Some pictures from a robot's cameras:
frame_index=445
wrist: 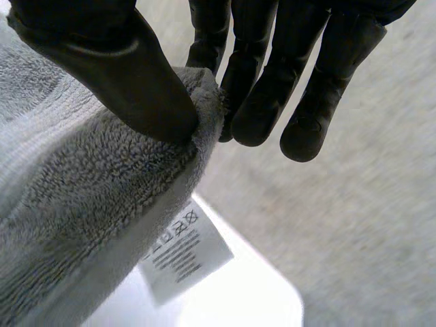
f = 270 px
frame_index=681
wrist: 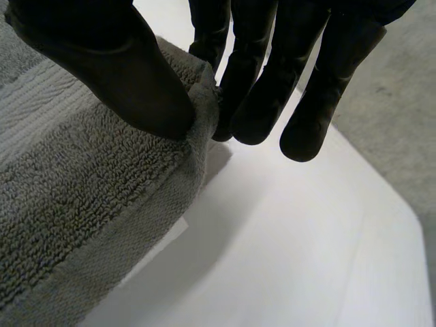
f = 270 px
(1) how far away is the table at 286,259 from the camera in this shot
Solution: around 9.1 inches
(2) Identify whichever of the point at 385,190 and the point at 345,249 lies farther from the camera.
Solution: the point at 385,190
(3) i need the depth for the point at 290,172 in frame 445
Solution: around 26.3 inches
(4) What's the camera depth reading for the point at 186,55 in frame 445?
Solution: around 27.7 inches
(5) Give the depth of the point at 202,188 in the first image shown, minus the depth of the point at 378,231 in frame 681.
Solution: 15.4 inches
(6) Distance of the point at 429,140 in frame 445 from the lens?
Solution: around 21.6 inches
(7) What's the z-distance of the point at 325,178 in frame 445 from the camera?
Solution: around 25.2 inches
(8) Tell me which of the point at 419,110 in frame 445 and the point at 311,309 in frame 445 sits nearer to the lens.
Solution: the point at 419,110 in frame 445
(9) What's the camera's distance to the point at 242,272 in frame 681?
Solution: around 7.7 inches
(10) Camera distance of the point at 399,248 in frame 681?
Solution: around 15.0 inches
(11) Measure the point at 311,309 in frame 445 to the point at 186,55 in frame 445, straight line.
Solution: around 29.8 inches
